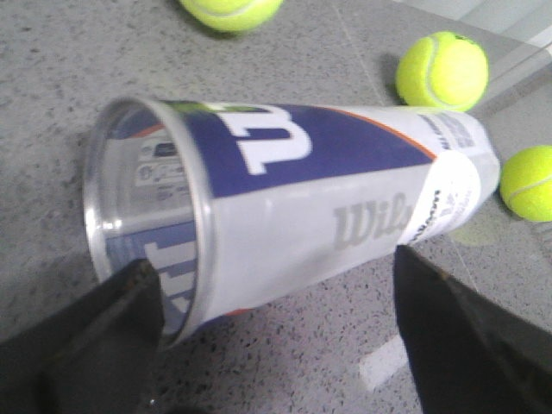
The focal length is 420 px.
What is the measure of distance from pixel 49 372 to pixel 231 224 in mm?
49

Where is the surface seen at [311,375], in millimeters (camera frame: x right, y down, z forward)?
(15, 82, 186)

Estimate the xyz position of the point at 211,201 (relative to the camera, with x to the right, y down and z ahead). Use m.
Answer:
(-0.016, 0.003, 0.101)

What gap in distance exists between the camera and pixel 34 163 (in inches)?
6.08

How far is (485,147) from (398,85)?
13.0cm

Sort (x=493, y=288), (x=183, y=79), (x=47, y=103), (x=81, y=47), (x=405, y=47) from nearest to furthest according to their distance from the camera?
(x=47, y=103)
(x=81, y=47)
(x=183, y=79)
(x=493, y=288)
(x=405, y=47)

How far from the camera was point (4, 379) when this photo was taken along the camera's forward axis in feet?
0.206

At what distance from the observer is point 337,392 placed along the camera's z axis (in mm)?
190

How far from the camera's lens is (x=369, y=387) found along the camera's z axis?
20.2 cm

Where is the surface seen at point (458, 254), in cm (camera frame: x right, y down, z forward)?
(12.8, 4.7, 30.1)

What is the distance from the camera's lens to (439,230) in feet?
0.655

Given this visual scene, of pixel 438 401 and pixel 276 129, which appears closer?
pixel 438 401

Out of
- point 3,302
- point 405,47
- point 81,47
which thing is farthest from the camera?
point 405,47

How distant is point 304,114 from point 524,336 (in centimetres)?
9.6

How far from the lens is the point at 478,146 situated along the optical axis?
0.215m

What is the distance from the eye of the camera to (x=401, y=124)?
0.178m

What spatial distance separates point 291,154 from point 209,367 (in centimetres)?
9.1

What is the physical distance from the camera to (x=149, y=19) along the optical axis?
0.219 metres

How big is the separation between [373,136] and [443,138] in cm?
5.3

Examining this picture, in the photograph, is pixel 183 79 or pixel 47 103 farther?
pixel 183 79

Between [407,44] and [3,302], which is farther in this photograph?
[407,44]

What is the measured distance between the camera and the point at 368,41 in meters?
0.358

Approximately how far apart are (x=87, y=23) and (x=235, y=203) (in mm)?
141
